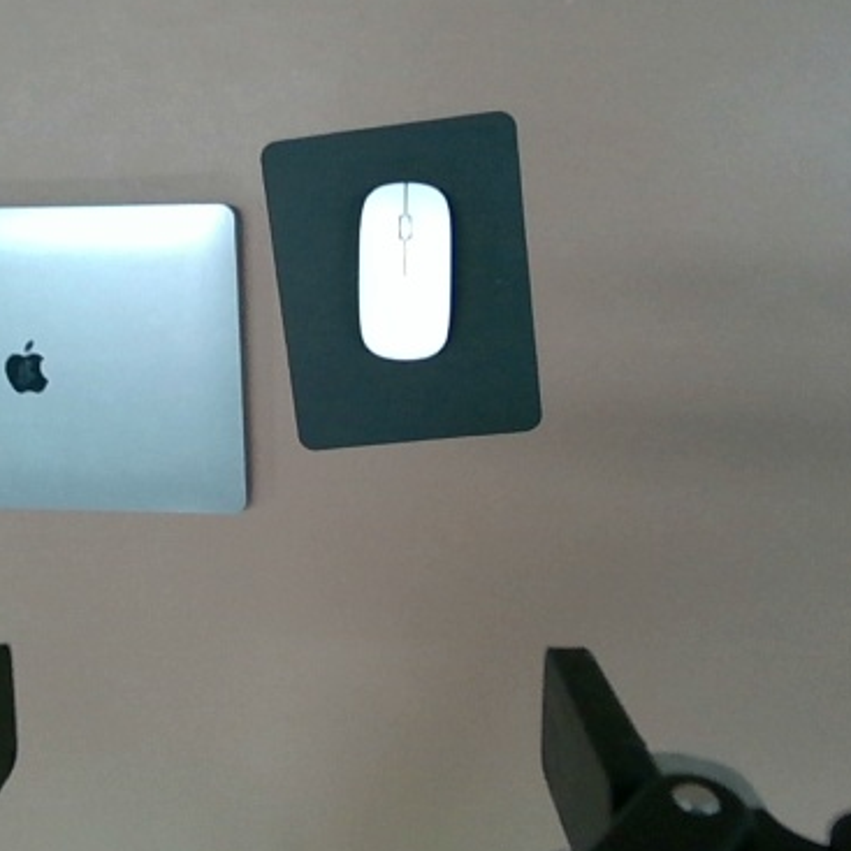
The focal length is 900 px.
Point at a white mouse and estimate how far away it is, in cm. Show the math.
Position in the image: (406, 214)
Edges: (405, 182), (405, 360)
Size in pixels = 360 - 182 = 178 px
Real size ≈ 11.4 cm
Depth = focal length × real size / size in pixels = 900 × 11.4 / 178 = 57.6 cm
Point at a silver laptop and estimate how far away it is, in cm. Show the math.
Position in the image: (26, 355)
Edges: (22, 210), (29, 506)
Size in pixels = √((29 - 22)² + (506 - 210)²) = 296 px
Real size ≈ 20.9 cm
Depth = focal length × real size / size in pixels = 900 × 20.9 / 296 = 63.5 cm
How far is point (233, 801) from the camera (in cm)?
67.9
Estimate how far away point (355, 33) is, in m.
0.566
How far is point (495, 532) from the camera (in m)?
0.619
